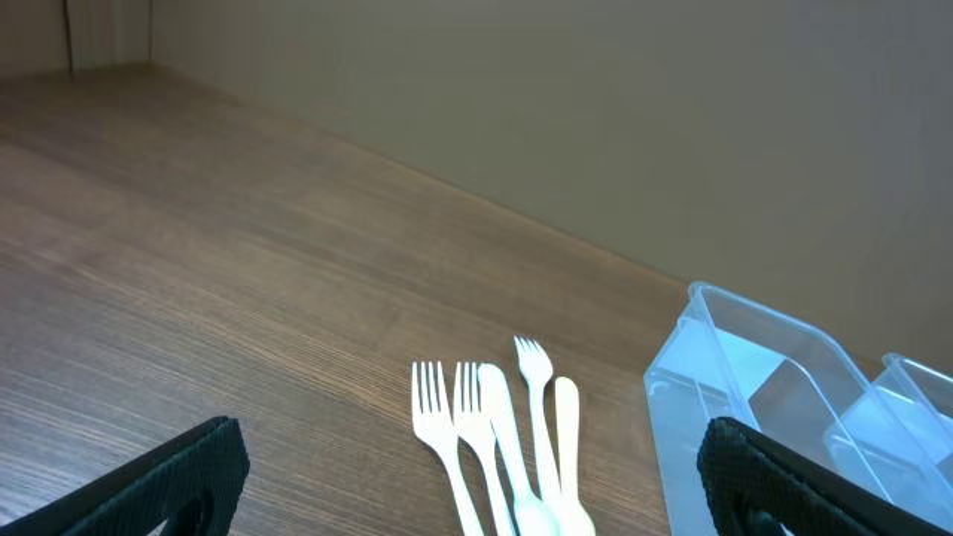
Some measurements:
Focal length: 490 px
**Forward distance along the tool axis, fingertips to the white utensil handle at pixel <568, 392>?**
21.9cm

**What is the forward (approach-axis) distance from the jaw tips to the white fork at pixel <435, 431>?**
15.7cm

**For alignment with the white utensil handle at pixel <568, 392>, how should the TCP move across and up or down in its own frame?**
Right 6.9cm / down 17.5cm

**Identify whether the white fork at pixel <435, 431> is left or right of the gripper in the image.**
Left

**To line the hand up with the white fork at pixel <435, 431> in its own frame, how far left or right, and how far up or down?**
Left 2.6cm / down 15.3cm

